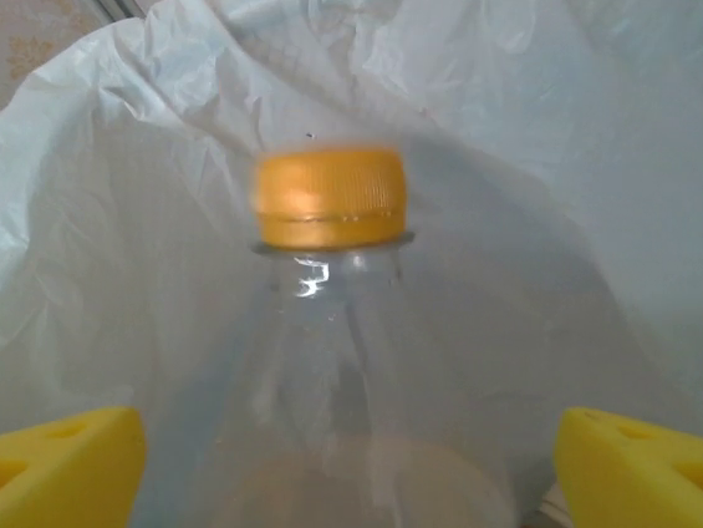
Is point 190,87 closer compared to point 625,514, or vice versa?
point 625,514

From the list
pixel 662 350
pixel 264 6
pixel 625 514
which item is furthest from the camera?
pixel 662 350

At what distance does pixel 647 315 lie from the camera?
12.2 cm

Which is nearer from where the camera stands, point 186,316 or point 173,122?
point 173,122

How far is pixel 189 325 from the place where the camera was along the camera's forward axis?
13.8cm

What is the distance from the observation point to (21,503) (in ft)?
0.201

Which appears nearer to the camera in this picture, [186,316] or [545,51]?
[545,51]

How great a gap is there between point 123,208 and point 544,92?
0.314 ft

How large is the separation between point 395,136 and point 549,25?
40 mm

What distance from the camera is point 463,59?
0.097m

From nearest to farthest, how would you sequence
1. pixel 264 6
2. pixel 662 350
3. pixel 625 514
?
pixel 625 514 < pixel 264 6 < pixel 662 350

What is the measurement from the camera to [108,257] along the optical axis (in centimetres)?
11.3

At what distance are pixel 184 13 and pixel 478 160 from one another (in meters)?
0.073

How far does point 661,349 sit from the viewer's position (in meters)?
0.124

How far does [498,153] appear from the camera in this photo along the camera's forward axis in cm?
10.9

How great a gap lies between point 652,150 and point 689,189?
0.038 ft

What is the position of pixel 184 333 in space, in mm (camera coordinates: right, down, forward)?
(-47, 19, 138)

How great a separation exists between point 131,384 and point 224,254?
1.69 inches

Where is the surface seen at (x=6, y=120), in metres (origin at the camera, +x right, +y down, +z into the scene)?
(-0.076, -0.032, 0.104)

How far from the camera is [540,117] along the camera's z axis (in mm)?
100

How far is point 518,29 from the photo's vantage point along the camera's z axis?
89 mm

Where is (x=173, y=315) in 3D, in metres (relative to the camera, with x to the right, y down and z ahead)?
(-0.049, 0.014, 0.134)
